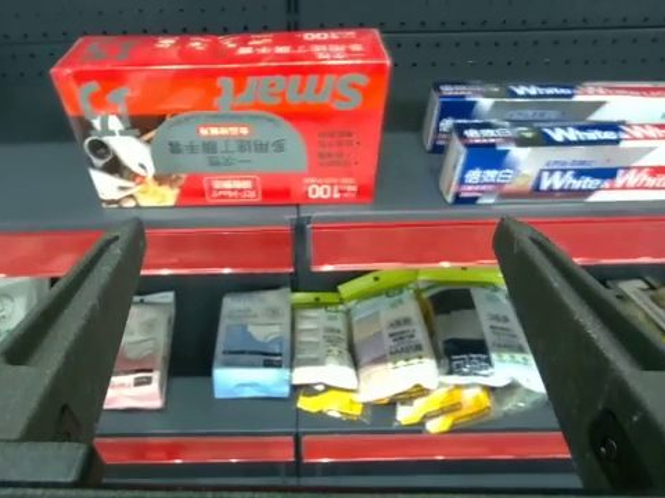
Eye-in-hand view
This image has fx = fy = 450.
Query: Would a ruler show the red box as wider than 5 centimetres?
Result: yes
Query: i need the depth for the red box
(in cm) Tell me briefly.
Result: The red box is at a depth of 33.5 centimetres.
Query: How far does the white pack at (137, 386) sit from the red box at (220, 119), in cm? Tell me briefly.
Result: Between the red box at (220, 119) and the white pack at (137, 386), the distance is 50.3 centimetres.
Query: How long is the red box at its longest point, in cm? Tell me briefly.
Result: The longest side of the red box is approximately 23.4 centimetres.
